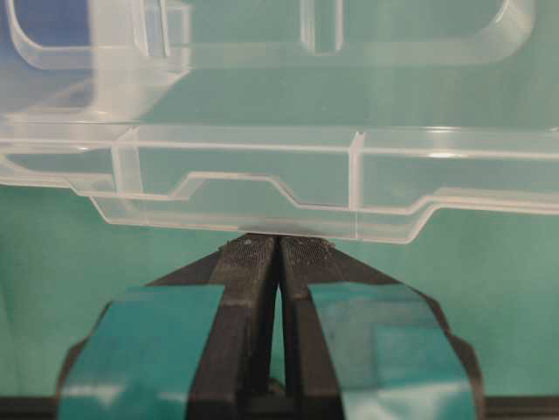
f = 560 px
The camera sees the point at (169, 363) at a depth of 7.0 centimetres.
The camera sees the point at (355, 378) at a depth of 6.8 centimetres.
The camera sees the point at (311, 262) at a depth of 10.8 centimetres.
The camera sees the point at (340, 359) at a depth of 7.2 centimetres.
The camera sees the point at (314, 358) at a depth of 7.3 centimetres.
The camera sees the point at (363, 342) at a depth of 7.5 centimetres.
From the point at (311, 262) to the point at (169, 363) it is 4.4 centimetres.
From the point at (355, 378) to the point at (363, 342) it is 0.8 centimetres.
